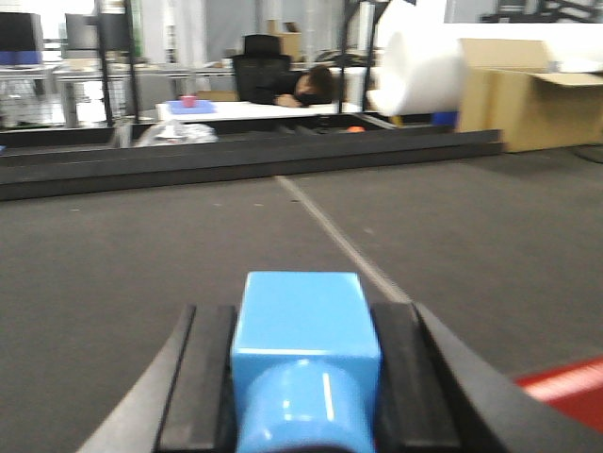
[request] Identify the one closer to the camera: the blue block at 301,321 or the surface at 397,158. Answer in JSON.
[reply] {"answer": "blue block at 301,321"}
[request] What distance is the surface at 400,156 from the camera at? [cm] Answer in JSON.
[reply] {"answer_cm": 136.3}
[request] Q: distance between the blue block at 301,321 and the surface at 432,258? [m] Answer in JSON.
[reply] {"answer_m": 0.739}
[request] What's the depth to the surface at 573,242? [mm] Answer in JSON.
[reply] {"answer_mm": 857}
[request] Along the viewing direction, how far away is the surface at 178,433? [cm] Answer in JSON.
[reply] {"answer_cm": 7.6}
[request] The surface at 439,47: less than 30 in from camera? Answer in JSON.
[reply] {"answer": false}
